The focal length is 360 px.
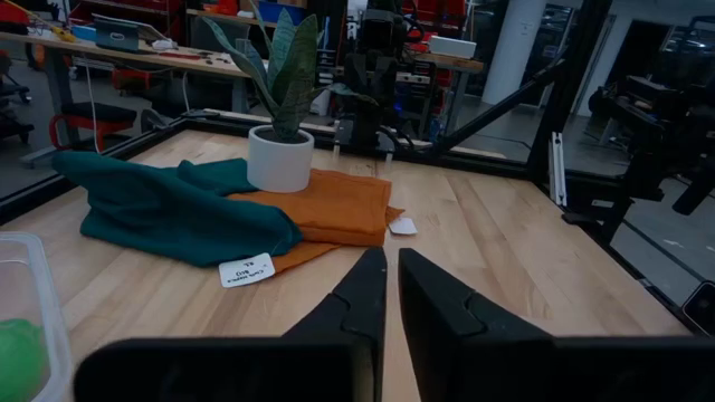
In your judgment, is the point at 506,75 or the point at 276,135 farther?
the point at 506,75

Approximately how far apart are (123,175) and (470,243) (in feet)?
1.373

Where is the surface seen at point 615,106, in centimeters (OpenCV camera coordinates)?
(62.4, -24.0, 87.6)

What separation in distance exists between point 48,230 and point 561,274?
1.918 ft

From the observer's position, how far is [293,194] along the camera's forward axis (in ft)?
1.739

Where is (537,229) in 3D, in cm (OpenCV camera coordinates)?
(27.6, 3.9, 55.9)

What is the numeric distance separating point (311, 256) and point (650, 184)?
770 millimetres

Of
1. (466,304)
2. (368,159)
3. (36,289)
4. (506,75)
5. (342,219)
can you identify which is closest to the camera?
(466,304)

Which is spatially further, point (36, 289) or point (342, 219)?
point (342, 219)

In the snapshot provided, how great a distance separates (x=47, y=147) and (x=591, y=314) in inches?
142.33

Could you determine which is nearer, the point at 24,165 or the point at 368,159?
the point at 368,159

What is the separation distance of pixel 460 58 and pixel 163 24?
361.4 cm

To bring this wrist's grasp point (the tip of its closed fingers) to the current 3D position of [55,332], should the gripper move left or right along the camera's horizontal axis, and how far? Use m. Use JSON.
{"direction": "left", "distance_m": 0.172}

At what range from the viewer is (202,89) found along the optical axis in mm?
2624

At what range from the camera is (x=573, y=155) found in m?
4.262

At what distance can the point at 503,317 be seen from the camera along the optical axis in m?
0.064

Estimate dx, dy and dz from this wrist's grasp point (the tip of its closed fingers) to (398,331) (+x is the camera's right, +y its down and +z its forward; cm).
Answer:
(2.4, 9.4, 21.3)

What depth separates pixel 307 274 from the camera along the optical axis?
1.229 ft

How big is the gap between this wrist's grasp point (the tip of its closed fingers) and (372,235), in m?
0.312

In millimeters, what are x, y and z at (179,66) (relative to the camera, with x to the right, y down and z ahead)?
(-1064, -813, 2112)

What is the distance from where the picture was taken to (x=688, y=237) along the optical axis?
2887mm

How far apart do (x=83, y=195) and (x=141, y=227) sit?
0.454 ft

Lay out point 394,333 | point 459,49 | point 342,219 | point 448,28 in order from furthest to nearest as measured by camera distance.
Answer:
point 448,28, point 459,49, point 342,219, point 394,333

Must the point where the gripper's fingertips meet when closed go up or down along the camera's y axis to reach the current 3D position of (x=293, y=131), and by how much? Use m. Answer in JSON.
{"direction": "up", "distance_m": 0.126}

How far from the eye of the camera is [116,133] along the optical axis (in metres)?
2.852

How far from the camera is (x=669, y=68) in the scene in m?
4.750

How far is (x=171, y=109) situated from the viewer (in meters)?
2.764
